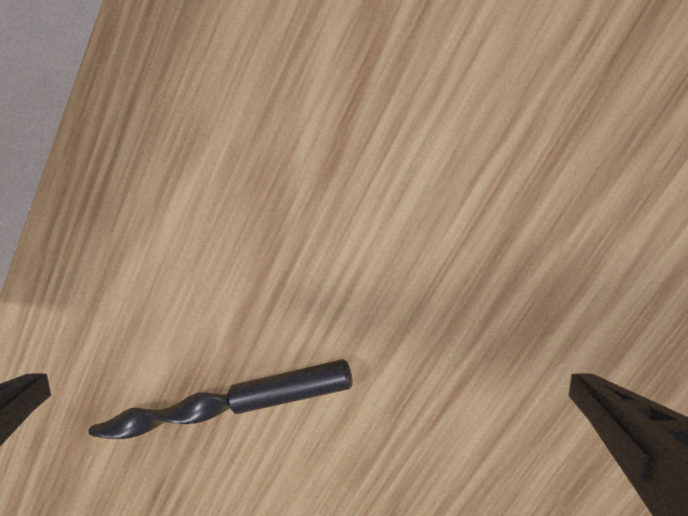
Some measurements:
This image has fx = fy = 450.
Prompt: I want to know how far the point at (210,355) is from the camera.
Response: 0.164 m

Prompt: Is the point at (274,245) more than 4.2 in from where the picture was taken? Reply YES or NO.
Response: YES

